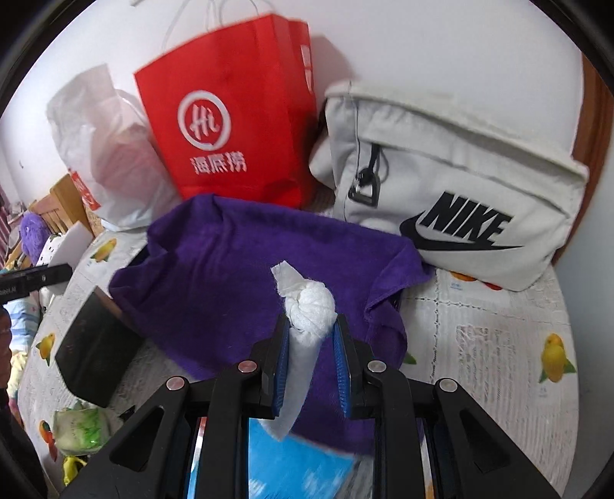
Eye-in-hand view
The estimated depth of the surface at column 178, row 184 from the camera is 34.1 cm.
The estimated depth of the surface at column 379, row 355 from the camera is 17.0 cm.
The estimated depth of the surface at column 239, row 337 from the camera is 21.4 cm.
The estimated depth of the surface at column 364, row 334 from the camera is 20.3 cm.
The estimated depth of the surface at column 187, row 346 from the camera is 20.7 cm.
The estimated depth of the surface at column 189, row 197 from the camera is 35.6 cm.
